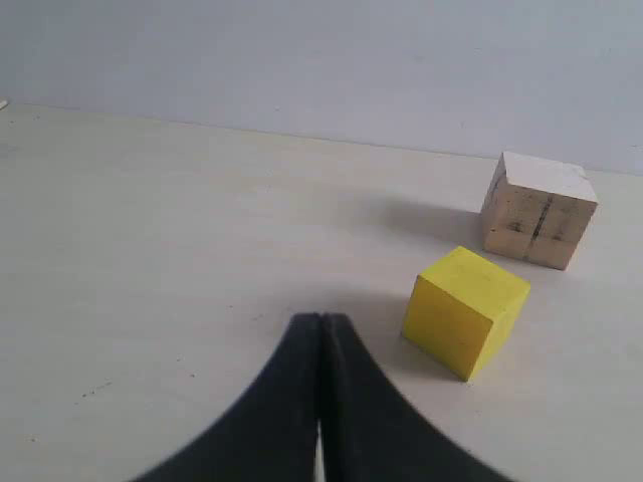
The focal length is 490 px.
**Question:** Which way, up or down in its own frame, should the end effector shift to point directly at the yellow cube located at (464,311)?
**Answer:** Down.

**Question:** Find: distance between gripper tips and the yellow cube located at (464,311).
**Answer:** About 23.4 centimetres.

